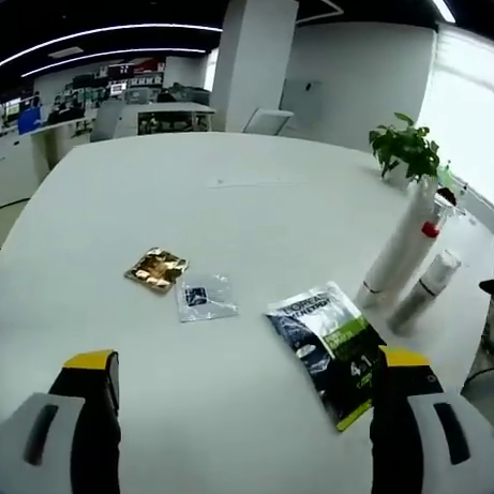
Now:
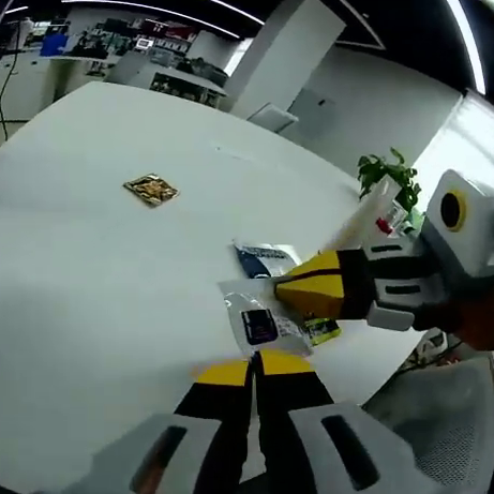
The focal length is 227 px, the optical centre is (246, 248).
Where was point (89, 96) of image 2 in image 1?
[70, 170]
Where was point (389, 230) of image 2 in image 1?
[436, 233]
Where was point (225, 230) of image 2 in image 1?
[251, 293]
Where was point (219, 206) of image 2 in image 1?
[237, 262]
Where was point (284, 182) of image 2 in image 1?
[302, 194]
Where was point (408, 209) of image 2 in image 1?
[434, 172]
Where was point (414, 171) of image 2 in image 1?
[426, 130]
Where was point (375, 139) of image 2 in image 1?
[374, 106]
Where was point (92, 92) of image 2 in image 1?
[73, 164]
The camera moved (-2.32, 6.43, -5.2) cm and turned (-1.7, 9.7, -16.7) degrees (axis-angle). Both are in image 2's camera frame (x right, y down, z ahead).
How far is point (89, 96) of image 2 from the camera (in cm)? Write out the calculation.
Match in image 1: (70, 170)
Lens distortion: too large to triangulate
Depth by eye ≈ 45.5 cm
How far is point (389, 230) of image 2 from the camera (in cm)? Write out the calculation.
Match in image 1: (436, 233)
Lens distortion: too large to triangulate
Depth by eye ≈ 29.5 cm
